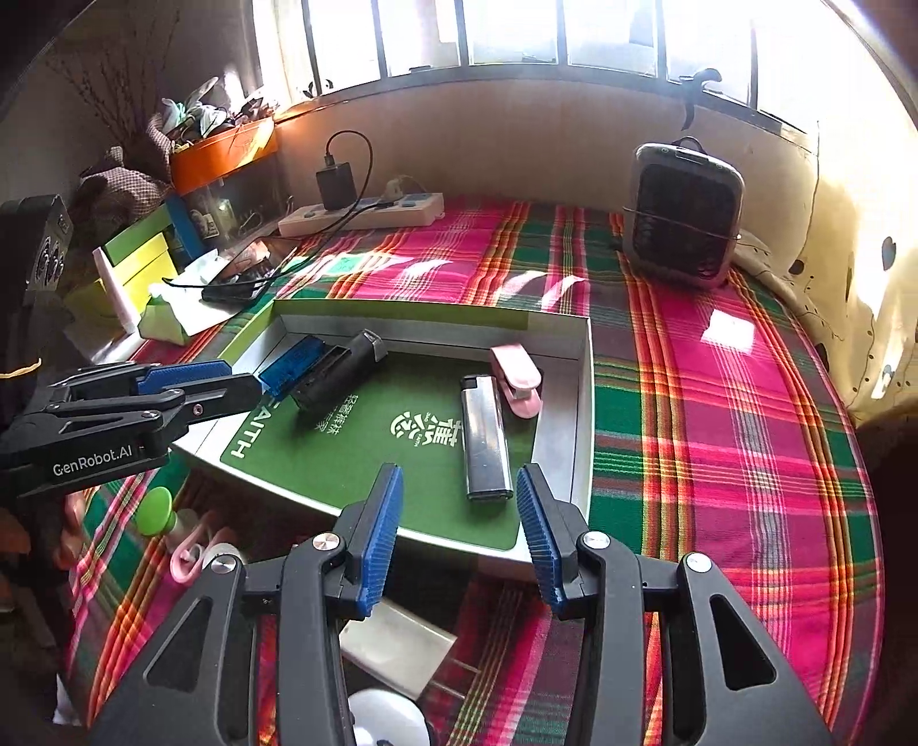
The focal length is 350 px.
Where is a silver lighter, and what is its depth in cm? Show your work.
Position in the image: (482, 426)
Edges: (463, 439), (504, 436)
Size in pixels = sqrt((504 - 463)^2 + (439 - 436)^2) = 41 px
Physical size: about 2.1 cm
Distance from the camera = focal length * physical size / size in pixels = 350 * 2.1 / 41 = 17.9 cm
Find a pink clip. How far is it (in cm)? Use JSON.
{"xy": [517, 376], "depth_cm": 18.7}
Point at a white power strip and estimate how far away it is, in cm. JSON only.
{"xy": [412, 210], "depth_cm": 41.2}
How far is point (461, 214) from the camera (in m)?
0.448
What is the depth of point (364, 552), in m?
0.074
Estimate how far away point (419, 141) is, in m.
0.458
